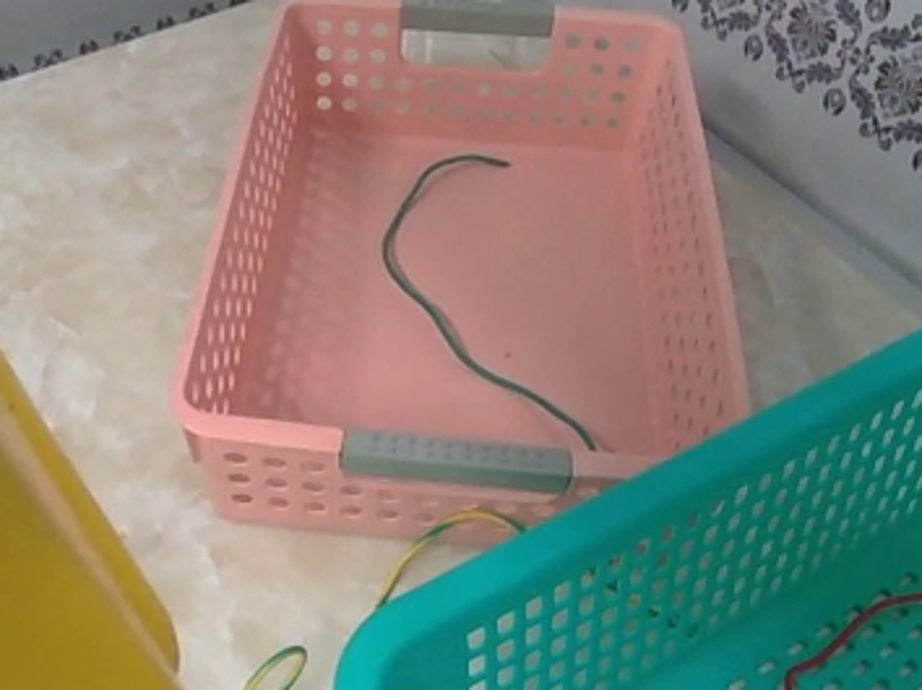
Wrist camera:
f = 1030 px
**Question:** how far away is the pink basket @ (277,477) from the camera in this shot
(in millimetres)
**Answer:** 397 mm

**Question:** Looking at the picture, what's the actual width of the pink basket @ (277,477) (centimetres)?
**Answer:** 21.2 cm

